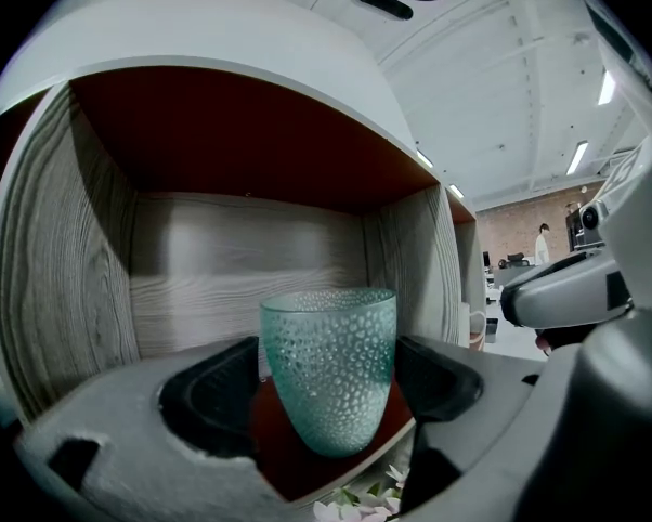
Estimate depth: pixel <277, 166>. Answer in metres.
0.125
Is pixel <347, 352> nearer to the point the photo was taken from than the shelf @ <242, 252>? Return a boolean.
true
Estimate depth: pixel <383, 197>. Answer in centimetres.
19.6
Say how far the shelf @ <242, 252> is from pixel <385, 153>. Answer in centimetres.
16.5
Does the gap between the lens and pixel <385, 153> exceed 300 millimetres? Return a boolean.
false
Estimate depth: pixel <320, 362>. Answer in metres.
0.079
